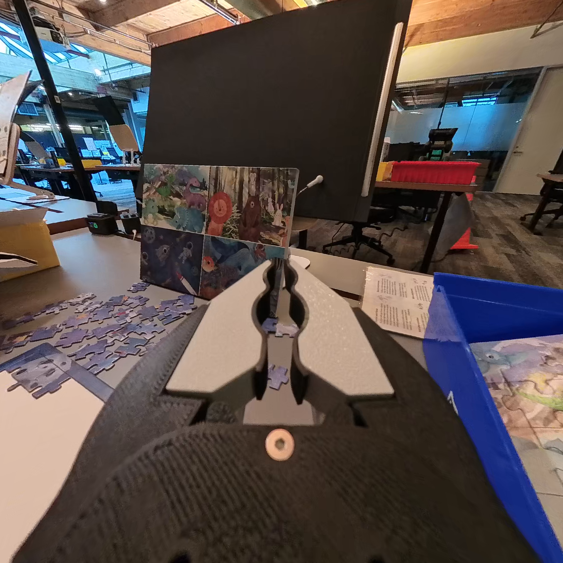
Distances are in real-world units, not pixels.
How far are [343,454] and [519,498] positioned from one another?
4.94 inches

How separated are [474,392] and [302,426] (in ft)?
0.551

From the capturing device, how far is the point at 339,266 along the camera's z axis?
1.769ft

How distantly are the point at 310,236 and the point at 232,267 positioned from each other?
2.635m

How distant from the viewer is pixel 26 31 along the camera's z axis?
1159 mm

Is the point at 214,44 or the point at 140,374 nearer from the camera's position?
the point at 140,374

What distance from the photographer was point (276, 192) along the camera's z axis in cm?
34.2

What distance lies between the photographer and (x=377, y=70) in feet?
1.014

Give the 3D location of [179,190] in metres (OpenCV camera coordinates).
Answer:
(-0.177, -0.158, 0.411)

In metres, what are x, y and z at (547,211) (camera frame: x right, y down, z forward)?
(3.636, -0.958, 3.224)

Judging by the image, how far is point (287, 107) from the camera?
35.8 centimetres

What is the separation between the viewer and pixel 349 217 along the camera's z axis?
339 mm

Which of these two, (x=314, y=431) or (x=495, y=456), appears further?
(x=495, y=456)

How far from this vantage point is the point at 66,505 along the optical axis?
45 mm

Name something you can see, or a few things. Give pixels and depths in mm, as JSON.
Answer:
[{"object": "picture box", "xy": [218, 225], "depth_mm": 389}]

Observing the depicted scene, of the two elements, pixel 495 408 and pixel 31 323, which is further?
pixel 31 323

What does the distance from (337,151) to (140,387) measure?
14.37 inches

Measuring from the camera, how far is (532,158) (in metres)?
4.919
